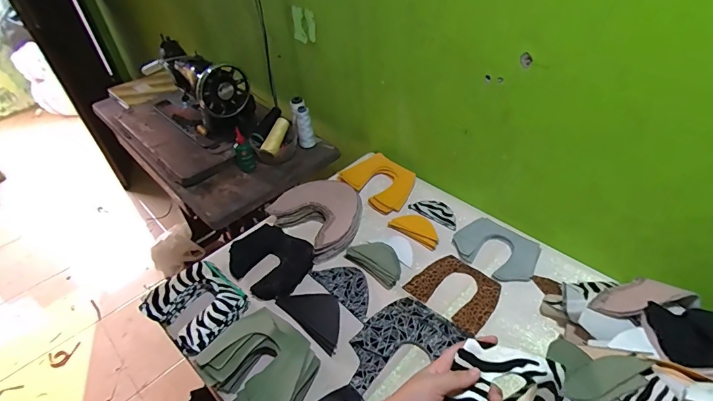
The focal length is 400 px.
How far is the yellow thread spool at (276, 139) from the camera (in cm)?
104.3
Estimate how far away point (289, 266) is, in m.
0.78
